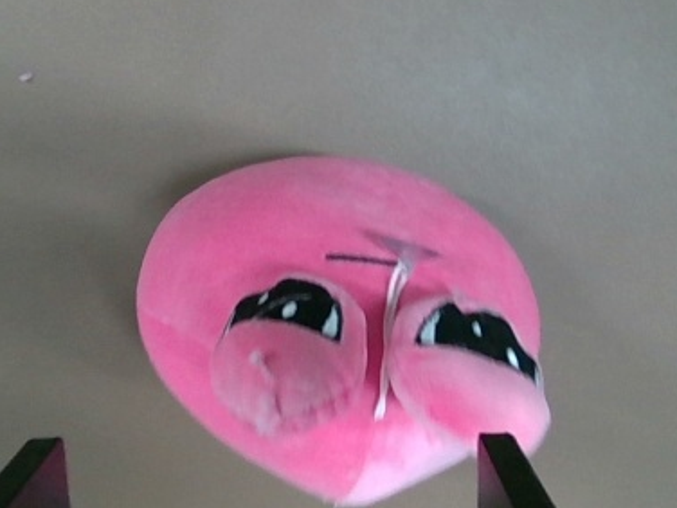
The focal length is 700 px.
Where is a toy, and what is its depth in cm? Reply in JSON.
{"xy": [333, 283], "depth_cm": 24.9}
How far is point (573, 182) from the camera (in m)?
0.38
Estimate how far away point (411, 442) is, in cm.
25.0
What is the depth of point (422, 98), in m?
0.38
